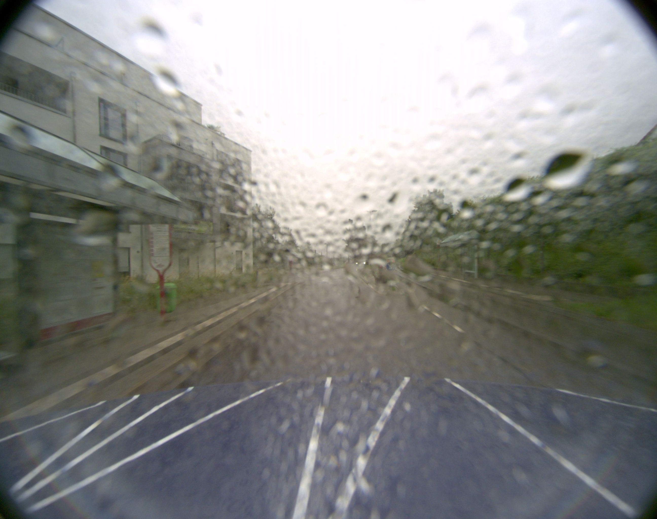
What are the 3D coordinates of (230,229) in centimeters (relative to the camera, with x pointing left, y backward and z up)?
(971, -2246, 319)

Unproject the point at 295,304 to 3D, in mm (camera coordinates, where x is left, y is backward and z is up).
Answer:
(1309, -8907, -1642)

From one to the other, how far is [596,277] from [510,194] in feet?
28.7

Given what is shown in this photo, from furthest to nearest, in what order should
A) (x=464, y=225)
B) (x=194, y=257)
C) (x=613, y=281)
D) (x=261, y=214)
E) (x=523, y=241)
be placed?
(x=261, y=214)
(x=464, y=225)
(x=194, y=257)
(x=523, y=241)
(x=613, y=281)

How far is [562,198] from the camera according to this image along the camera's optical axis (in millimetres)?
11460

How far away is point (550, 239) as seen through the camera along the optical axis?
12.4 metres

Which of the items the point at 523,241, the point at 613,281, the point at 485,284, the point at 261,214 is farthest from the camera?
the point at 261,214

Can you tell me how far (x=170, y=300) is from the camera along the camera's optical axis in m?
5.75

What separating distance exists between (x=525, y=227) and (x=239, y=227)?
24318mm

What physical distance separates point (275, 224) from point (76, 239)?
113ft

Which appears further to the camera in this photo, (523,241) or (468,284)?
(523,241)

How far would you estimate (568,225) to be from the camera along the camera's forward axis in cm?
1141

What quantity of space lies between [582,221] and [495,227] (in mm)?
6479

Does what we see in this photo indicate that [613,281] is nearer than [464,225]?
Yes

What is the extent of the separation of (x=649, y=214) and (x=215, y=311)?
15.4 m

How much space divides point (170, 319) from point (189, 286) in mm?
4220

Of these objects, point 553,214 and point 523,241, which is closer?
point 553,214

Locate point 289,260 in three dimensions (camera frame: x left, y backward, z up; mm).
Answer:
(6742, -38549, 249)

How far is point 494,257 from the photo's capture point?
15899 mm

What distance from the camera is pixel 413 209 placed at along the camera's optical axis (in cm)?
6160

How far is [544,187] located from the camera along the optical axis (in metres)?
12.4

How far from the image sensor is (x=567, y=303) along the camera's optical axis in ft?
22.4

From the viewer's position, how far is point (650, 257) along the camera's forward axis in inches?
270
